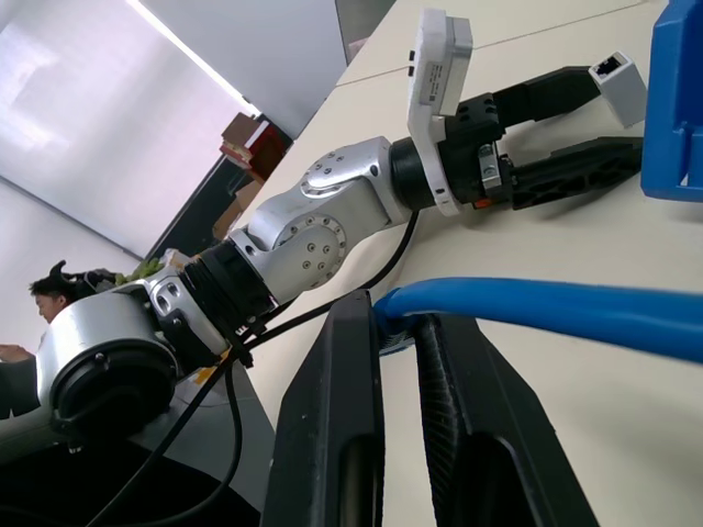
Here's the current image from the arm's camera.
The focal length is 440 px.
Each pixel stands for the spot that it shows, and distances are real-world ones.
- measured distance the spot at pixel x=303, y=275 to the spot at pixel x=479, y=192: 12.2cm
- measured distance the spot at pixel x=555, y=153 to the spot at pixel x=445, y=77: 7.9cm
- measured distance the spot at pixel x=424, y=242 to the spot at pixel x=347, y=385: 28.4cm
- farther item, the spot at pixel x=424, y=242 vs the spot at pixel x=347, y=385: the spot at pixel x=424, y=242
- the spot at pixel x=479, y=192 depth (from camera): 26.3cm
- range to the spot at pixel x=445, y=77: 21.3cm
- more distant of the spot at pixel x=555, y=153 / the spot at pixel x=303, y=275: the spot at pixel x=303, y=275
